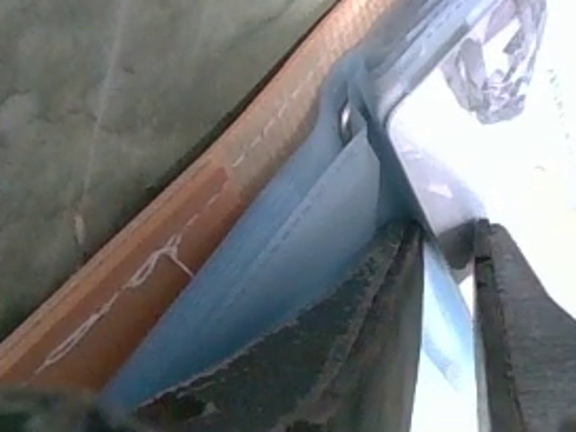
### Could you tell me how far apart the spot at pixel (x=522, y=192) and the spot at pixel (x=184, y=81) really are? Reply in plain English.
0.07 metres

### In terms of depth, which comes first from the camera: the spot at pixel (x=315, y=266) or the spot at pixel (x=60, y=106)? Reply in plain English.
The closer one is the spot at pixel (x=60, y=106).

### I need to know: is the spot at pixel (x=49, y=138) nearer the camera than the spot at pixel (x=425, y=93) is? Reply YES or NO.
YES.

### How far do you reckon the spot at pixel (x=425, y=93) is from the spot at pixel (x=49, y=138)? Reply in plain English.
Approximately 0.05 metres.

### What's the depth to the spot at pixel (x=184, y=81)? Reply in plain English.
The depth is 0.11 metres.

